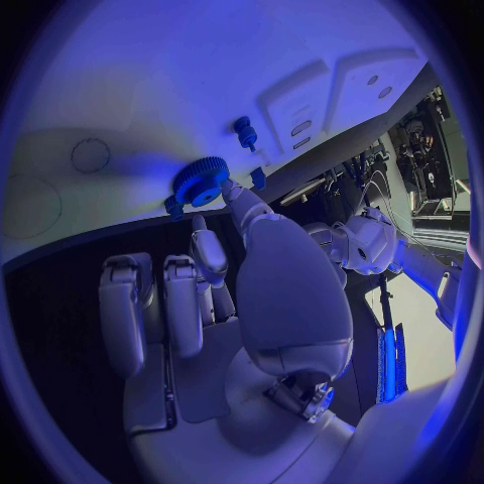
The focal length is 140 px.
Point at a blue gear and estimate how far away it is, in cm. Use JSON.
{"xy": [199, 184], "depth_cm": 12.3}
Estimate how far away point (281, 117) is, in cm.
8.8
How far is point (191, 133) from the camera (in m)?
0.078
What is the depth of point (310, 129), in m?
0.119
